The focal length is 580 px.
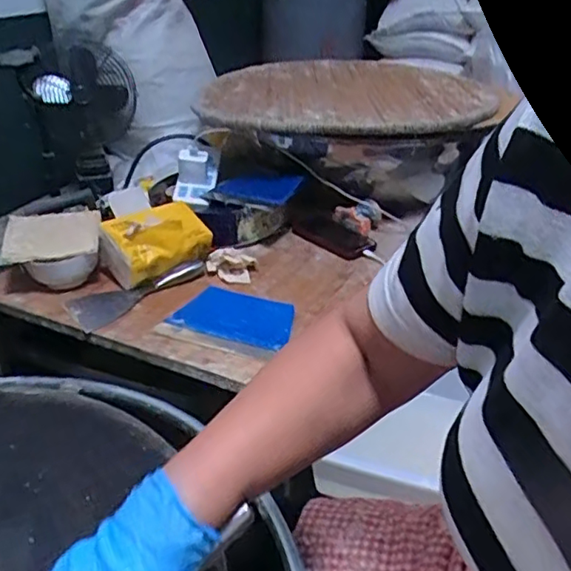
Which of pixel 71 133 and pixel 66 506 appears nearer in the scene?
pixel 66 506

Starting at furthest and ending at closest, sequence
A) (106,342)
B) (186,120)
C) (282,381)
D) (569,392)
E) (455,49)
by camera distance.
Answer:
1. (455,49)
2. (186,120)
3. (106,342)
4. (282,381)
5. (569,392)

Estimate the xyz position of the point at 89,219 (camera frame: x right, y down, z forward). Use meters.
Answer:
(-0.322, -0.108, 0.953)

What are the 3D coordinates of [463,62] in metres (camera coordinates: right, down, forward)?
(0.597, -0.748, 1.950)

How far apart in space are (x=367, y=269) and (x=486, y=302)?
647 mm

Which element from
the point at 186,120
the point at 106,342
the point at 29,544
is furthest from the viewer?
the point at 186,120

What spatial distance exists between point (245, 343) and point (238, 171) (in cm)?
47.2

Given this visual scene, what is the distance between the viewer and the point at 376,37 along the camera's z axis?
1.93 meters

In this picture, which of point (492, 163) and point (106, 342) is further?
point (106, 342)

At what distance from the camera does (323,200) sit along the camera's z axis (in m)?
1.12

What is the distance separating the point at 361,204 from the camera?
106.1cm

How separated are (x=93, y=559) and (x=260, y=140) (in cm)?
93.6

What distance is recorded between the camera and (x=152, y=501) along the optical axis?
13.79 inches

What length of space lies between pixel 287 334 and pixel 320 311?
10.5 cm

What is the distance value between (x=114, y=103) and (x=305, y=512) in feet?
2.93

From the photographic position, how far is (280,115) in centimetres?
100.6

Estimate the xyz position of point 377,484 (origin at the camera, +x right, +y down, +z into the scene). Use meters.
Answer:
(0.131, 0.282, 0.825)

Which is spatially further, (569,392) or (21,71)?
(21,71)

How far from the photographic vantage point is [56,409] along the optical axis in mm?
664

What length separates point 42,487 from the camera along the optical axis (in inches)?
22.49

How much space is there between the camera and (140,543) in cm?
33.3

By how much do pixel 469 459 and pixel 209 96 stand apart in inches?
40.13

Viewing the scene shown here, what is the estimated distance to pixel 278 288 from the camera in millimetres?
913
